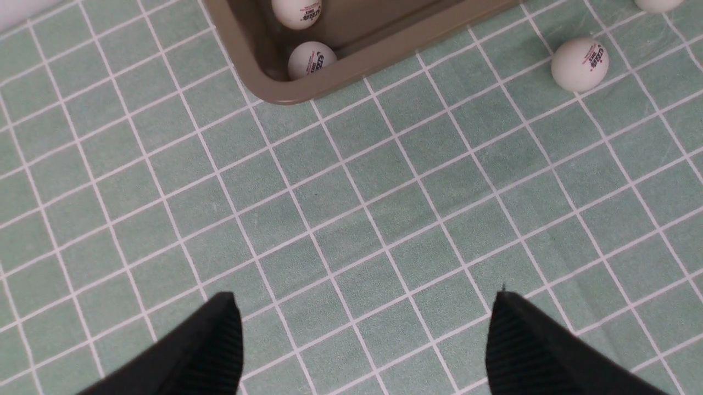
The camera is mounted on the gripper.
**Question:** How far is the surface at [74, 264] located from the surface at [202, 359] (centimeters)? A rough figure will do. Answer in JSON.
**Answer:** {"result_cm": 37}

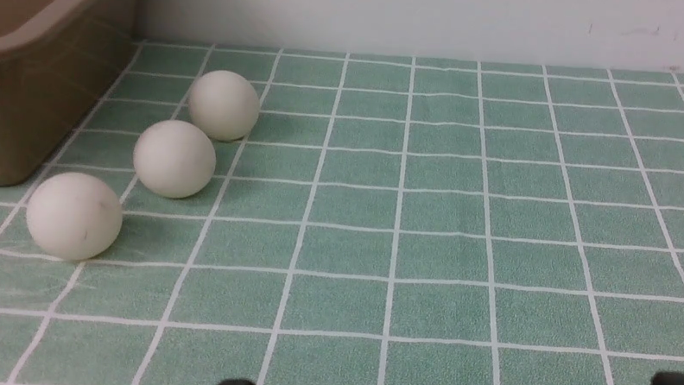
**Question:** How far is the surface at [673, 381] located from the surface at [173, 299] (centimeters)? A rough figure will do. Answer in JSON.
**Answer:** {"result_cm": 28}

